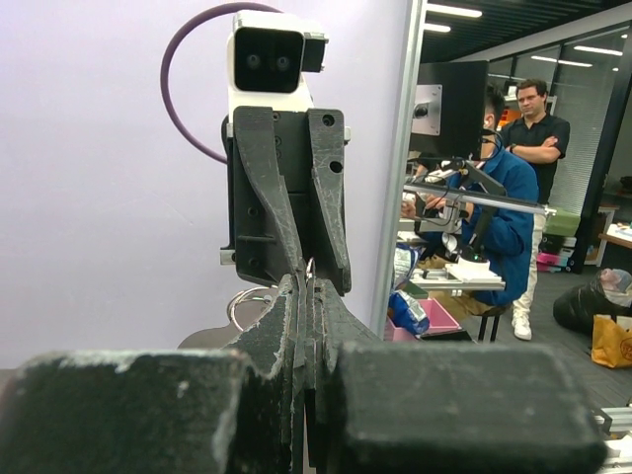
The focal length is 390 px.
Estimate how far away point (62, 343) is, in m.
0.811
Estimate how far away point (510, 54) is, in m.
4.955
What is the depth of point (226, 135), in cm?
23.7
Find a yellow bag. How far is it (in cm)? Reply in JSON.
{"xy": [610, 340], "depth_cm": 248.9}
